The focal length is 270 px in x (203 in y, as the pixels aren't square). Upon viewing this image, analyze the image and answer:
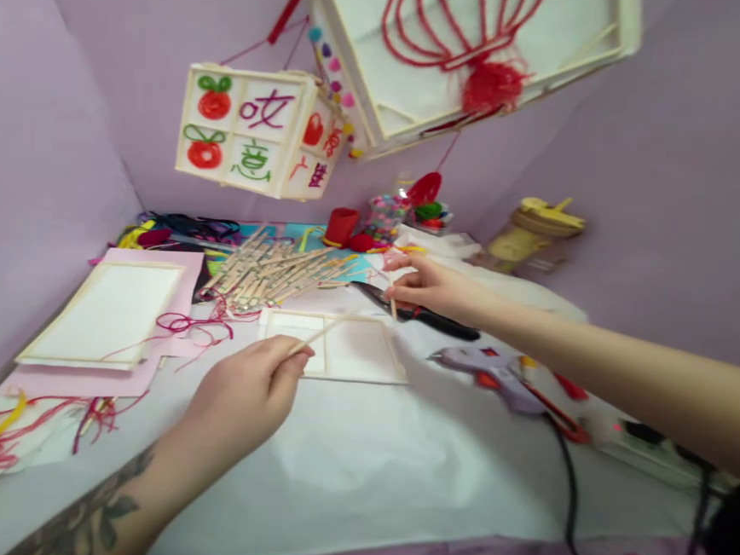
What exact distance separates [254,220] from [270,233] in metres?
0.063

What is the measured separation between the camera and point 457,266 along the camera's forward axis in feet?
1.942

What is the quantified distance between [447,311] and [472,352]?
142 mm

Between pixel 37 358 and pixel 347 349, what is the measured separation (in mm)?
363

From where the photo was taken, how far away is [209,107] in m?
0.251

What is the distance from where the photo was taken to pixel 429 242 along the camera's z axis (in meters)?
0.618

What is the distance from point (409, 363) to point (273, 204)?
489 millimetres

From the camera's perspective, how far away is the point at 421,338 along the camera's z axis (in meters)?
0.438

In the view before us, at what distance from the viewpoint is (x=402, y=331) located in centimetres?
43.6

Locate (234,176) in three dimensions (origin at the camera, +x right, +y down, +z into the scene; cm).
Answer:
(-15.9, -16.3, 28.4)

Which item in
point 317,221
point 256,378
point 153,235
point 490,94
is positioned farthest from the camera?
point 317,221

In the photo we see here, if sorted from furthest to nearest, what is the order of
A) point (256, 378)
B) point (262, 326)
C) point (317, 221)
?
point (317, 221) → point (262, 326) → point (256, 378)

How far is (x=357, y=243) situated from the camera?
569 mm

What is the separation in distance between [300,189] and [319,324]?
0.837 feet

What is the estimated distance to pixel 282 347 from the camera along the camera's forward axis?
0.665ft

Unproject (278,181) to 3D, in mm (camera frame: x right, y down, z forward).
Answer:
(-101, -145, 283)

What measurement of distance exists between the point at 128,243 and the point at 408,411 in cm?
55.4

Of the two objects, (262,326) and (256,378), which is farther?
(262,326)

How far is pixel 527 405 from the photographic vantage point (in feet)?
1.294

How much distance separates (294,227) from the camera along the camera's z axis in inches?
23.72

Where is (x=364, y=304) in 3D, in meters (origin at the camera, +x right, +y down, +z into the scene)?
(-0.013, 0.057, 0.456)

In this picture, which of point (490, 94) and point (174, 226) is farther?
point (174, 226)

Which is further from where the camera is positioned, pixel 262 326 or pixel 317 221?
pixel 317 221
